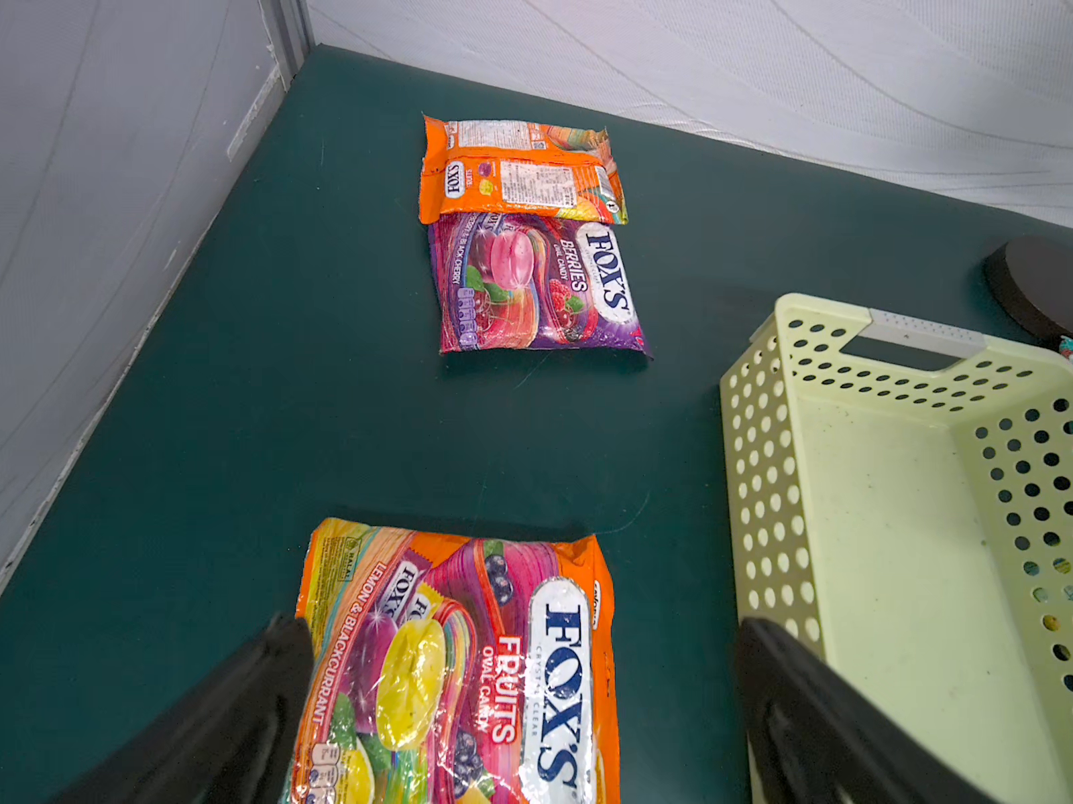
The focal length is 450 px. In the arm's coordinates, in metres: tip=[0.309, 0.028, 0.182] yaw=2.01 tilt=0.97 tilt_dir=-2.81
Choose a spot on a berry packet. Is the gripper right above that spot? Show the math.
Berry packet: pixel (460, 705)
Spot straight below the gripper: (478, 646)
Offset right in the picture ~ -0.007 m
Offset up in the picture ~ -0.023 m
Picture right, in the arm's axes = (cos(yaw), sin(yaw)) = (cos(2.01), sin(2.01)) = (-0.425, 0.905)
Picture up, in the arm's axes = (-sin(yaw), cos(yaw)) = (-0.905, -0.425)
Move = offset right * picture right + offset up * picture up = -0.007 * (-0.425, 0.905) + (-0.023) * (-0.905, -0.425) = (0.024, 0.003) m
Goal = tip + move = (0.309, 0.028) + (0.024, 0.003) = (0.333, 0.031) m
Distance to move = sqrt(0.024**2 + 0.003**2) = 0.024 m
Lined up (within 0.02 m)? 0.024 >= 0.02, so no
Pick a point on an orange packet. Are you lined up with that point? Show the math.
Orange packet: pixel (496, 165)
Spot straight below the gripper: (478, 646)
Offset right in the picture ~ 0.000 m
Offset up in the picture ~ 0.320 m
Picture right, in the arm's axes = (cos(yaw), sin(yaw)) = (cos(2.01), sin(2.01)) = (-0.425, 0.905)
Picture up, in the arm's axes = (-sin(yaw), cos(yaw)) = (-0.905, -0.425)
Move = offset right * picture right + offset up * picture up = 0.000 * (-0.425, 0.905) + 0.320 * (-0.905, -0.425) = (-0.290, -0.136) m
Goal = tip + move = (0.309, 0.028) + (-0.290, -0.136) = (0.019, -0.108) m
Distance to move = sqrt((-0.290)**2 + (-0.136)**2) = 0.320 m
Lined up (within 0.02 m)? 0.320 >= 0.02, so no
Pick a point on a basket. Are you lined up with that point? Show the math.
Basket: pixel (947, 537)
Spot straight below the gripper: (478, 646)
Offset right in the picture ~ 0.315 m
Offset up in the picture ~ 0.060 m
Picture right, in the arm's axes = (cos(yaw), sin(yaw)) = (cos(2.01), sin(2.01)) = (-0.425, 0.905)
Picture up, in the arm's axes = (-sin(yaw), cos(yaw)) = (-0.905, -0.425)
Move = offset right * picture right + offset up * picture up = 0.315 * (-0.425, 0.905) + 0.060 * (-0.905, -0.425) = (-0.188, 0.260) m
Goal = tip + move = (0.309, 0.028) + (-0.188, 0.260) = (0.121, 0.288) m
Distance to move = sqrt((-0.188)**2 + 0.260**2) = 0.321 m
Lined up (within 0.02 m)? 0.321 >= 0.02, so no
